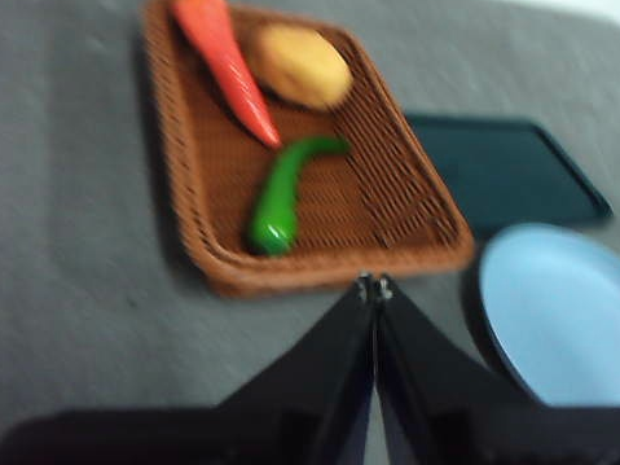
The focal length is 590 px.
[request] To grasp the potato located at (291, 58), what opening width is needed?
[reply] Around 6.2 centimetres.
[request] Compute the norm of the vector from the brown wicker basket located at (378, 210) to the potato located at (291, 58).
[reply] Around 14.2 centimetres.
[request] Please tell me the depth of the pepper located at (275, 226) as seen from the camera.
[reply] Around 36.5 centimetres.
